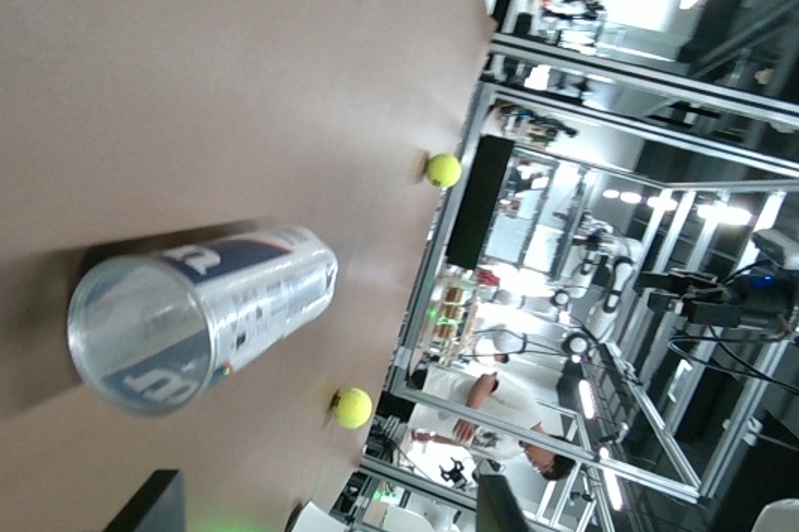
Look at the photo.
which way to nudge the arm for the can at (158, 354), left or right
left
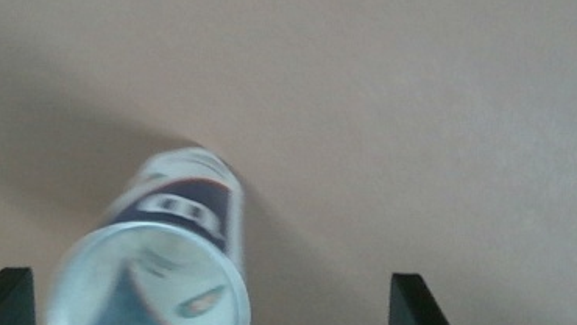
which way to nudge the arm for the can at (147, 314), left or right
left
